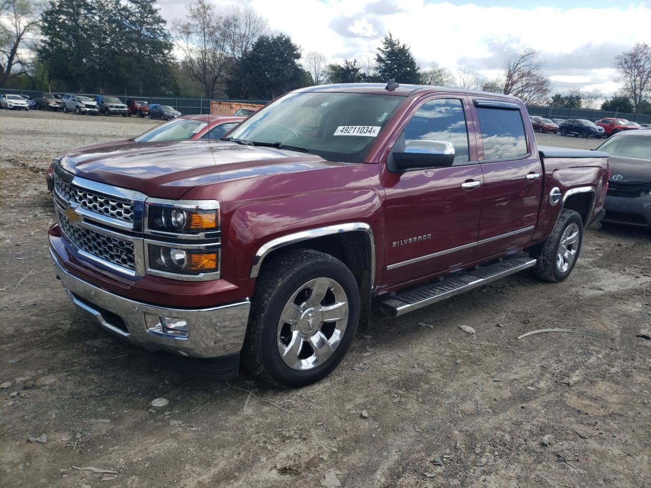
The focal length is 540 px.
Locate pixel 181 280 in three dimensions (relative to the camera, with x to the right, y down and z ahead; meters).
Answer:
(-0.75, 0.19, 2.83)

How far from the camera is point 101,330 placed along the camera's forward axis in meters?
3.31

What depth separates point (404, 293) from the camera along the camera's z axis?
4.24m

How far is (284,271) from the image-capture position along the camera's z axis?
3.12m

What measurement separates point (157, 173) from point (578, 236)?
16.2ft

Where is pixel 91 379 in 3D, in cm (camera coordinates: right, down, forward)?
(-147, 86, 341)

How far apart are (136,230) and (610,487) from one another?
2.75 m

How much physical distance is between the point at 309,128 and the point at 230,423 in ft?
7.43

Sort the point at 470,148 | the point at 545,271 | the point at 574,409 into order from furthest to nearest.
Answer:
1. the point at 545,271
2. the point at 470,148
3. the point at 574,409

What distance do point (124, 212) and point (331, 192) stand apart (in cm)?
119

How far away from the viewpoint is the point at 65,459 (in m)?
2.67

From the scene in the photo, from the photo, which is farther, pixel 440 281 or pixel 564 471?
pixel 440 281

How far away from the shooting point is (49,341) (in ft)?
12.8

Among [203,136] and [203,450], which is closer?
[203,450]

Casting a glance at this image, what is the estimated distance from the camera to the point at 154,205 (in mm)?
2793

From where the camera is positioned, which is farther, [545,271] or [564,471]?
[545,271]

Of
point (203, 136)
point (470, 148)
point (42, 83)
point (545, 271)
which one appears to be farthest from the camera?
point (42, 83)

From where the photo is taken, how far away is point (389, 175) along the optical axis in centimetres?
367

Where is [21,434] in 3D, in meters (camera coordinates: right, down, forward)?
(-1.60, 1.00, 2.84)

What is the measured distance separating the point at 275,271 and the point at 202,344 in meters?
0.58

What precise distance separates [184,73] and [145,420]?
68753mm

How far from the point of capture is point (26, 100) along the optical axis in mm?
46031

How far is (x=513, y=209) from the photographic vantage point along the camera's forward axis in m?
4.87
